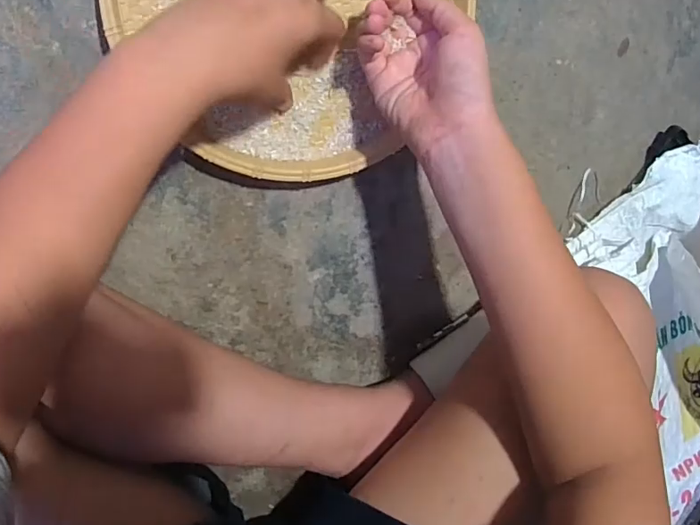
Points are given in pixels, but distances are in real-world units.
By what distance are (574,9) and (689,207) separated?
273 millimetres

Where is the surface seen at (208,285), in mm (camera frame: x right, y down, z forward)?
(-104, 18, 402)

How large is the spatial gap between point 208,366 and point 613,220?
1.406ft

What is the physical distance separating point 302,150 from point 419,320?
20.0cm

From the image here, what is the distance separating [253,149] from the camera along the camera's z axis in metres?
0.366

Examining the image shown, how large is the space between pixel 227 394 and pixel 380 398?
140 mm

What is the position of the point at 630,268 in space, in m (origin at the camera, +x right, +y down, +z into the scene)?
(0.290, 0.017, 0.517)

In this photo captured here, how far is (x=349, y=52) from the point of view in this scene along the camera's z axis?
369 mm

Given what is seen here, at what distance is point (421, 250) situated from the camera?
1.554ft

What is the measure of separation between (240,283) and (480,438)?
21.1cm

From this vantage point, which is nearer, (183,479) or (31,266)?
(31,266)

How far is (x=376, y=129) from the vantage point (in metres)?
0.398

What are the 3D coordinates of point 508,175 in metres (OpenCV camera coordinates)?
(0.093, -0.048, 0.309)

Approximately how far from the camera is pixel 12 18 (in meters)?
0.277

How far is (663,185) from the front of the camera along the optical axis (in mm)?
534

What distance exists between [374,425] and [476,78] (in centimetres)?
28.2

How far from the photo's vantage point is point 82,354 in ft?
0.930

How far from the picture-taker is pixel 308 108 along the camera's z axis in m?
0.373

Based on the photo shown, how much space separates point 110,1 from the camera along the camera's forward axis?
0.283 m
